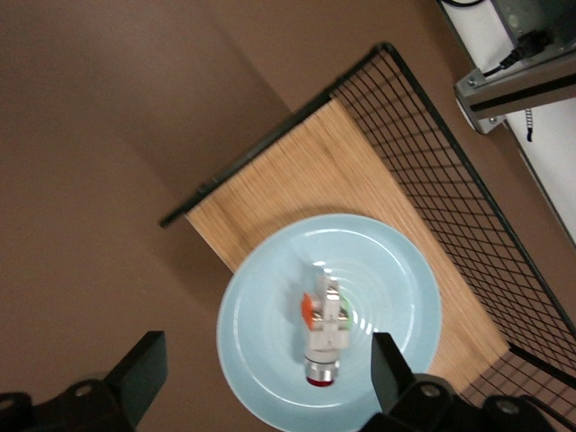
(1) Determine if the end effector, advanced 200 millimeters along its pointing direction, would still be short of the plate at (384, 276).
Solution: No
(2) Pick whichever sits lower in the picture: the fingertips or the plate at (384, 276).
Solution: The fingertips
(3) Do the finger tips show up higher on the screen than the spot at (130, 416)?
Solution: Yes
